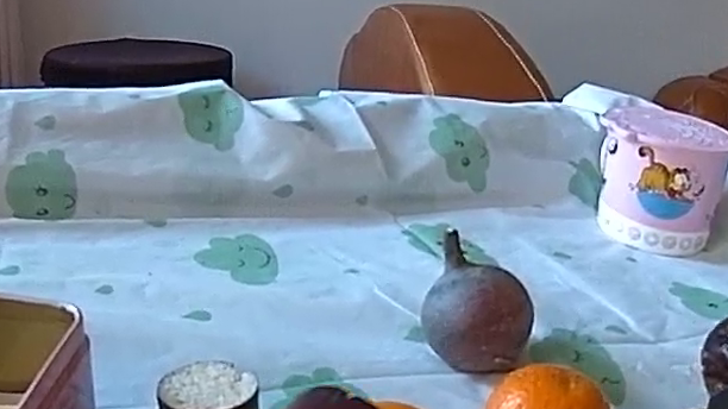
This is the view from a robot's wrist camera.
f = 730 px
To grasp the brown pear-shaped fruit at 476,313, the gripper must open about 5 centimetres.
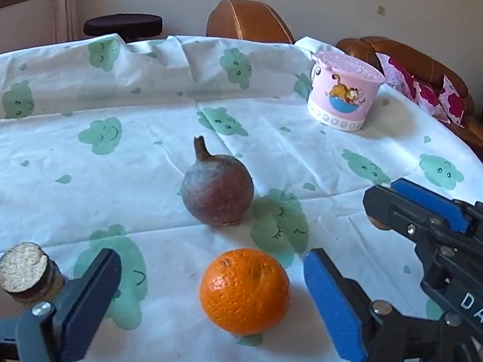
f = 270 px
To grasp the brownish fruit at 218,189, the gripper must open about 5 centimetres.
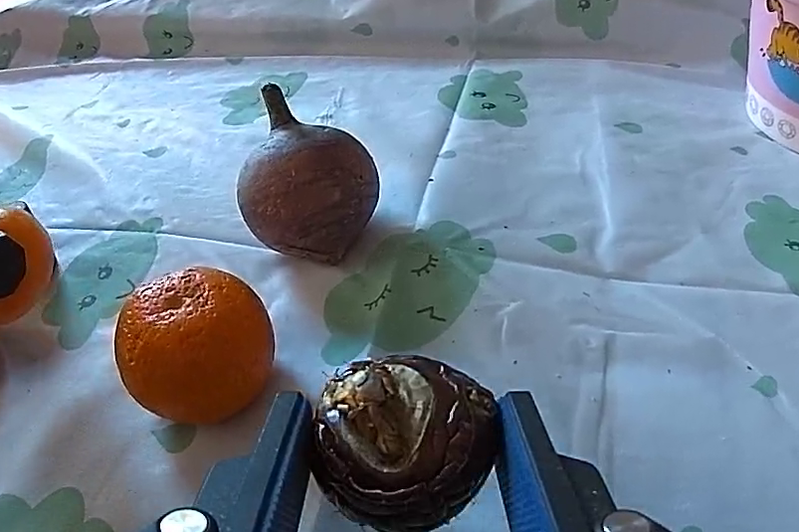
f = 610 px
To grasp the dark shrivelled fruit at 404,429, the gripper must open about 3 centimetres.
